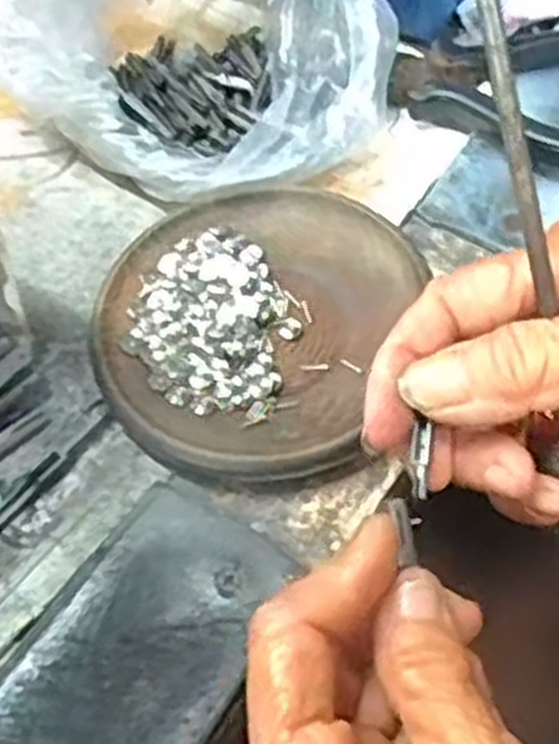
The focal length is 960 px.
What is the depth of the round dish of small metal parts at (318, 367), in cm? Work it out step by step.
Edges: (100, 290), (423, 290)
Physical size ~ 10.9 cm
Size in pixels = 423 - 100 = 323 px
Depth = focal length * physical size / size in pixels = 960 * 10.9 / 323 = 32.4 cm
